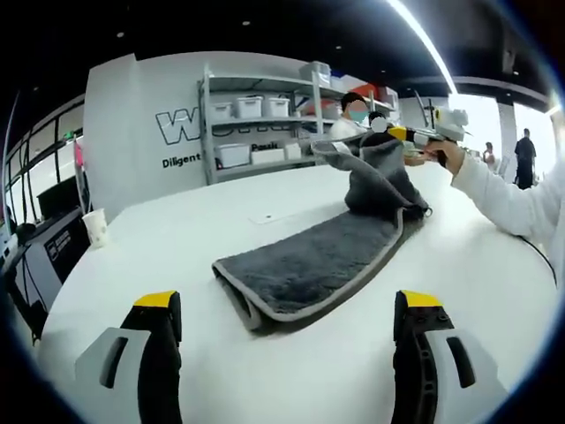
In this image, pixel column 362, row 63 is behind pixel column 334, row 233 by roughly 2.56 m.
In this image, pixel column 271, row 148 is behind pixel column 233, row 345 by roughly 2.72 m.
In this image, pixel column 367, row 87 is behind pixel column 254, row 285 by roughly 3.71 m.
